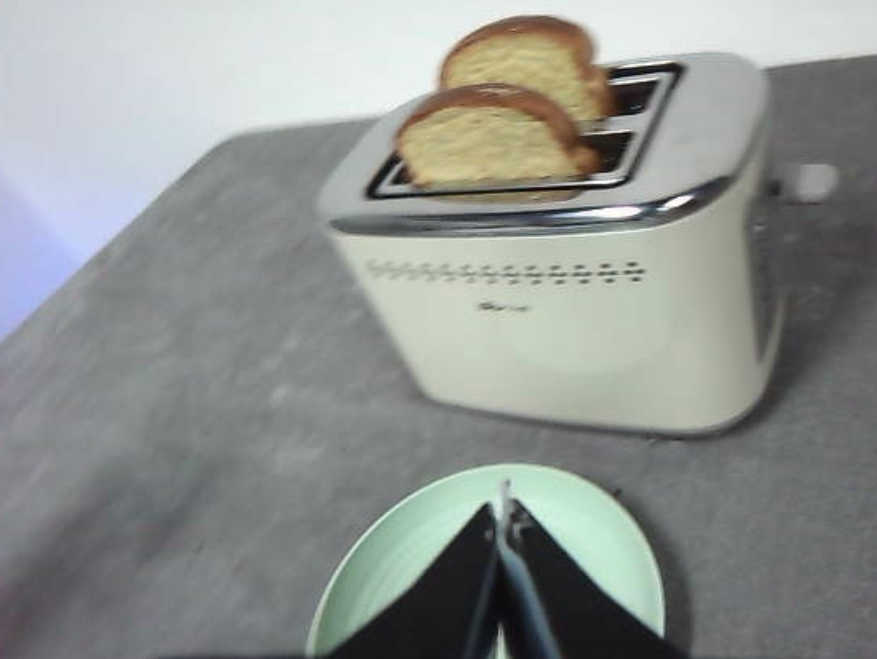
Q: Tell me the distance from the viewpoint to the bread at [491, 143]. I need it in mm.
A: 368 mm
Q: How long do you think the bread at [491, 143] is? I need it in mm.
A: 99 mm
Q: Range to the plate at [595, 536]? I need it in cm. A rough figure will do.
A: 42 cm
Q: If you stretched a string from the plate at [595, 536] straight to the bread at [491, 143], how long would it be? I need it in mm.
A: 225 mm
